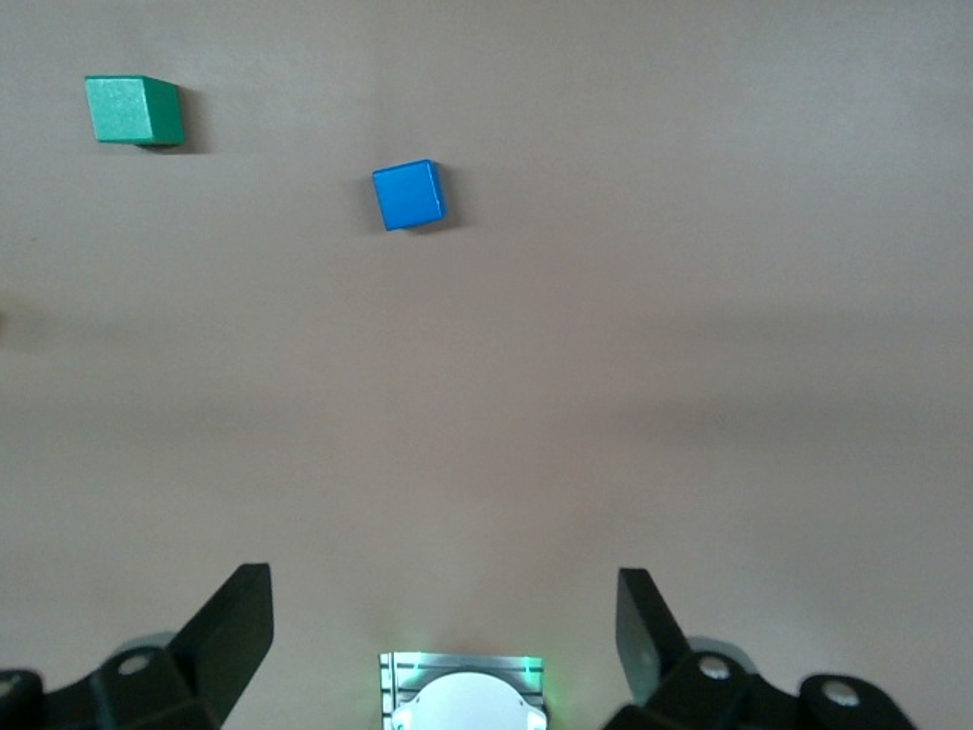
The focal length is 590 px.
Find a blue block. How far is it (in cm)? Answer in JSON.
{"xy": [406, 189], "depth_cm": 48.9}
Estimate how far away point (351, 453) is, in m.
0.616
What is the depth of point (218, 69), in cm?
50.8
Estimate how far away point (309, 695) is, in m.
0.716
